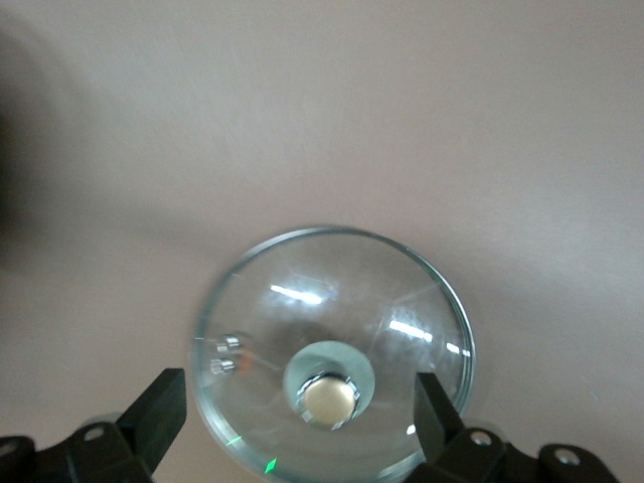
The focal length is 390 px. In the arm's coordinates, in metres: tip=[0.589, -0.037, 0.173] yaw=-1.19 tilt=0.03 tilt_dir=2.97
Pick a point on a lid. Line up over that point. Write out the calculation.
Lid: pixel (303, 293)
Going straight down, the gripper lands at: (316, 296)
Error right in the image ≈ -0.012 m
Error up in the image ≈ 0.003 m
Image right, in the arm's axes = (cos(yaw), sin(yaw)) = (cos(-1.19), sin(-1.19)) = (0.372, -0.928)
Image up, in the arm's axes = (-sin(yaw), cos(yaw)) = (0.928, 0.372)
Move = error right · image right + error up · image up = -0.012 · (0.372, -0.928) + 0.003 · (0.928, 0.372) = (-0.002, 0.012) m
New position = tip + move = (0.589, -0.037) + (-0.002, 0.012) = (0.587, -0.025) m
Distance to move = √((-0.002)² + 0.012²) = 0.012 m
Lined up already (within 0.02 m)? 0.012 < 0.02, so yes
